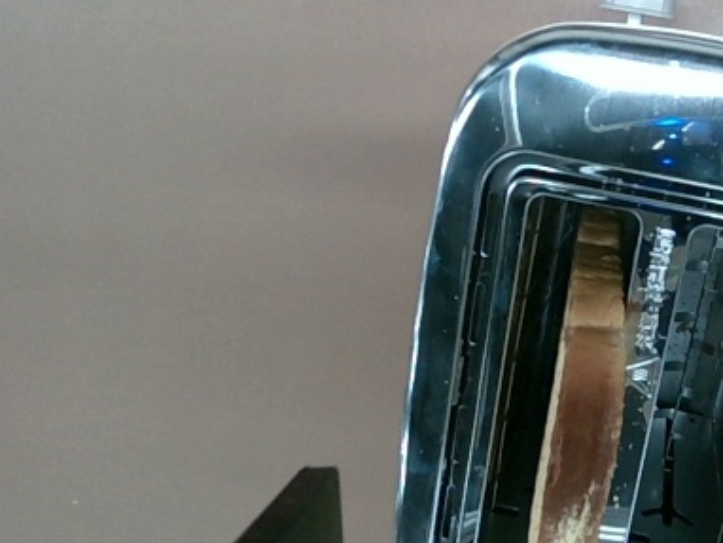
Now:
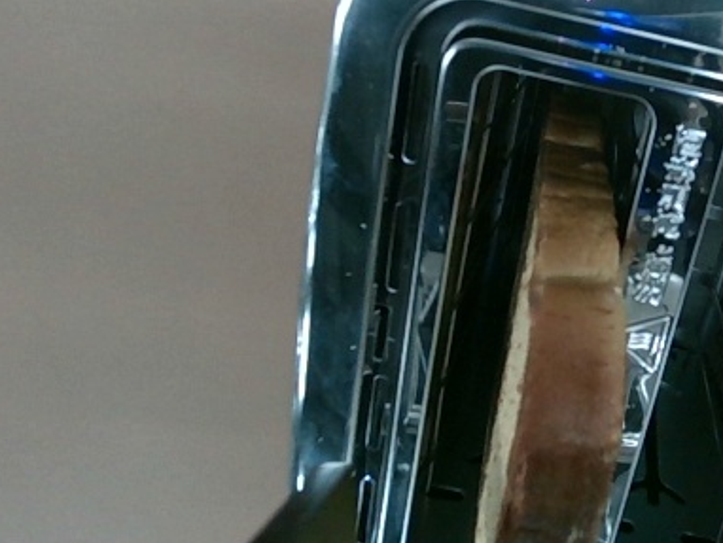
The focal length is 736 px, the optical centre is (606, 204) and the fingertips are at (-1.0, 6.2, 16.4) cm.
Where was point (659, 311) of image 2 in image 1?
[652, 353]
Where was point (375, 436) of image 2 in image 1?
[458, 452]
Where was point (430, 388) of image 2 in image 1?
[496, 420]
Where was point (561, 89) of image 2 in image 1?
[583, 207]
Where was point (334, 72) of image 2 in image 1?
[439, 199]
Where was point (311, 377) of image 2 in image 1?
[416, 404]
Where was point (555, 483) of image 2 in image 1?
[580, 450]
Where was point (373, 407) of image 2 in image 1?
[457, 430]
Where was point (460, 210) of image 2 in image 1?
[518, 290]
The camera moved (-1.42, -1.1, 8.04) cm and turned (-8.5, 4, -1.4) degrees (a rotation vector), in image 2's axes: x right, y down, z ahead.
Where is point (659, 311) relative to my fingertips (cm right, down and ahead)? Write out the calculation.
In image 1: (652, 353)
Lens distortion: small
Corrected for the turn = (652, 353) rotated by (8.5, -4, 1.4) degrees = (598, 242)
Disparity in y = 242 - 311 = -69 px
Pixels from centre = 242 - 204 = 38 px
Depth = (focal length × move down - pixels from centre × move ahead) / disparity = (736 × (-1.1) - 38 × 8.04) / (-69) = (-809.6 - 305.52) / (-69) = -1115.12 / (-69) = 16.2 cm
Right of the camera = (x - centre x) × depth / focal length = (659 - 606) × 16.2 / 736 = 1.2 cm
Down from the camera = (y - centre y) × depth / focal length = (311 - 204) × 16.2 / 736 = 2.4 cm
Offset = (right, down, depth) - fingertips = (1.2, 2.4, 16.2) - (-1.0, 6.2, 16.4) = (2.2, -3.8, -0.2) cm
Is that point where the fingertips would close? no
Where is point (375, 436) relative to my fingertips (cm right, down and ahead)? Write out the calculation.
In image 1: (458, 452)
Lens distortion: small
Corrected for the turn = (458, 452) rotated by (8.5, -4, 1.4) degrees = (406, 334)
Disparity in y = 334 - 436 = -102 px
Pixels from centre = 334 - 204 = 130 px
Depth = (focal length × move down - pixels from centre × move ahead) / disparity = (736 × (-1.1) - 130 × 8.04) / (-102) = (-809.6 - 1045.2) / (-102) = -1854.8 / (-102) = 18.2 cm
Right of the camera = (x - centre x) × depth / focal length = (375 - 606) × 18.2 / 736 = -5.7 cm
Down from the camera = (y - centre y) × depth / focal length = (436 - 204) × 18.2 / 736 = 5.7 cm
Offset = (right, down, depth) - fingertips = (-5.7, 5.7, 18.2) - (-1.0, 6.2, 16.4) = (-4.7, -0.5, 1.8) cm
Is that point where the fingertips would close? no
